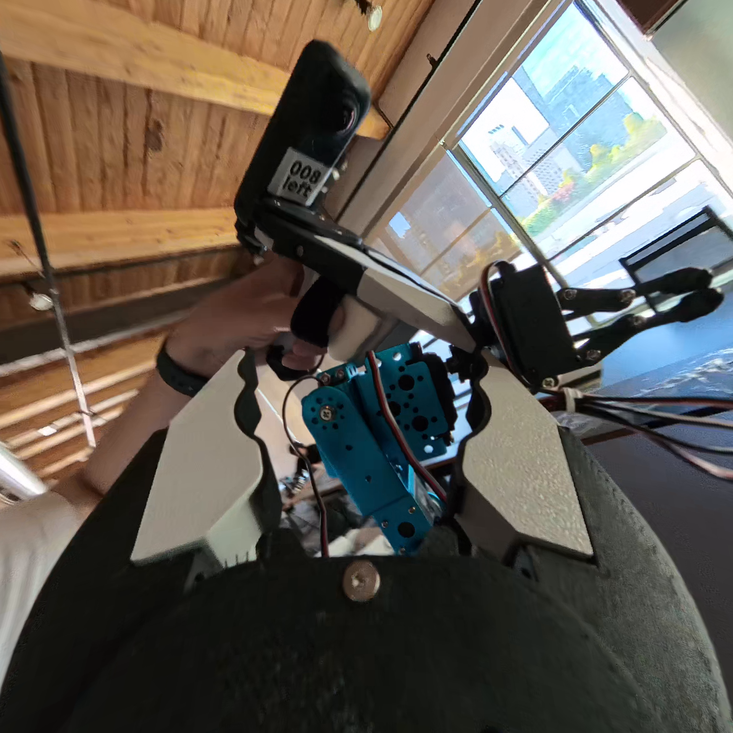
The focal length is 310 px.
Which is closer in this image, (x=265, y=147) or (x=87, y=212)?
(x=265, y=147)

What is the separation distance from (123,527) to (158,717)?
3.5 centimetres

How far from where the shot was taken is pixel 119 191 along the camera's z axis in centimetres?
219.4

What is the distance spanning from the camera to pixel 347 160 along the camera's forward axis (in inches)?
134.95

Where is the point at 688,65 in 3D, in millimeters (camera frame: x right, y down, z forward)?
(1845, -1727, 1762)

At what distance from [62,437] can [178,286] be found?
2.710 meters

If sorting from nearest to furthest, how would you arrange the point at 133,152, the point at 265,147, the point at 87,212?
the point at 265,147 → the point at 133,152 → the point at 87,212

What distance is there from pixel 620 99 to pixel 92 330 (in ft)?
15.728

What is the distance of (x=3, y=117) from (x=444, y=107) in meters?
2.975

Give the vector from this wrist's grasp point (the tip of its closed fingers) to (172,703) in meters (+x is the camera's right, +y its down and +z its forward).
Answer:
(-0.023, 0.056, -0.114)

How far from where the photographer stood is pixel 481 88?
2597 millimetres

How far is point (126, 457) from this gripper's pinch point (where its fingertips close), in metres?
0.262

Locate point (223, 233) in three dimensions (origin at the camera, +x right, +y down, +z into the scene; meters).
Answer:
(-1.300, -1.213, 2.805)

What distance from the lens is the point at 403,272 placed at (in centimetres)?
19.0

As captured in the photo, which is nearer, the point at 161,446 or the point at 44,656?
the point at 44,656

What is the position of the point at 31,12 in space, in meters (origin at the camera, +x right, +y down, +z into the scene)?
(-1.269, -1.340, 1.164)

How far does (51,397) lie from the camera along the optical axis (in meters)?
3.211

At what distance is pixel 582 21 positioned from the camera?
229.8cm

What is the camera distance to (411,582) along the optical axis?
50 mm

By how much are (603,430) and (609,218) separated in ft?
10.367

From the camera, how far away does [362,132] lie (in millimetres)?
2811

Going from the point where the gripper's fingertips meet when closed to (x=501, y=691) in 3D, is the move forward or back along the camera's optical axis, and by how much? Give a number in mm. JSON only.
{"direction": "back", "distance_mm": 114}

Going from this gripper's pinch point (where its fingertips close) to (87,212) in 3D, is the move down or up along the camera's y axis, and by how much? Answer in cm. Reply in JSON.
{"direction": "up", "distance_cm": 107.9}

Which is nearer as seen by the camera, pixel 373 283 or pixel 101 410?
pixel 373 283

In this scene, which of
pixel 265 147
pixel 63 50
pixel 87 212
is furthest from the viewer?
pixel 87 212

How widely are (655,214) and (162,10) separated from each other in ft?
11.827

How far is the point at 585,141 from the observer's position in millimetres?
2585
